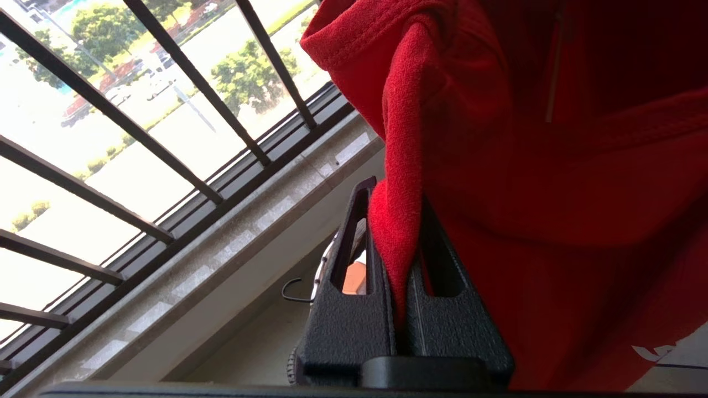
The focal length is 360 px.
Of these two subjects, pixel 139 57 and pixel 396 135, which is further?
pixel 139 57

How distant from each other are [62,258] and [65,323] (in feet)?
0.556

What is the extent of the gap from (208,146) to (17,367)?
0.570 meters

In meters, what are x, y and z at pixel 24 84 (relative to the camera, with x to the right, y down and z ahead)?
(-0.468, -0.168, 0.504)

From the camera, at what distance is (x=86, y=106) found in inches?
21.66

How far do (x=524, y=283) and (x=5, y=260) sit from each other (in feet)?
2.721

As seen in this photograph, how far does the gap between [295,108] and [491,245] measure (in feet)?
2.377

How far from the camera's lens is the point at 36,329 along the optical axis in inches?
28.77

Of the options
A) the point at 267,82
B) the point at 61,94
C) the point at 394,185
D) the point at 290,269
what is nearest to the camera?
the point at 394,185

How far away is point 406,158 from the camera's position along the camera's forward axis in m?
0.093

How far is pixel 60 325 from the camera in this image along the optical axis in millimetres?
710

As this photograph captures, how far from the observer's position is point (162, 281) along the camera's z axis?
2.554ft

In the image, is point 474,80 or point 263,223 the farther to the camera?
point 263,223

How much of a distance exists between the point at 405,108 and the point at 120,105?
0.627 metres

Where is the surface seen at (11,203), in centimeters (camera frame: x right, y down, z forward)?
(-55.6, 0.1, 57.5)

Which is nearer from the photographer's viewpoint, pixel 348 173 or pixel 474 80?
pixel 474 80

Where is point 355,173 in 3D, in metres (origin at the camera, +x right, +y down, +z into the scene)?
(0.002, -0.068, 0.837)

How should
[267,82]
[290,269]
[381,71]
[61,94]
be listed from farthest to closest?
[290,269]
[267,82]
[61,94]
[381,71]

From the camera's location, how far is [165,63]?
1.854 feet

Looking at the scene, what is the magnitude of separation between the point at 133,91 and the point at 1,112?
16.7cm

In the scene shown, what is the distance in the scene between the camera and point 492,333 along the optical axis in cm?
7.3

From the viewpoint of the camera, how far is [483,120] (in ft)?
0.379

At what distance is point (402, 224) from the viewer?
0.090 m
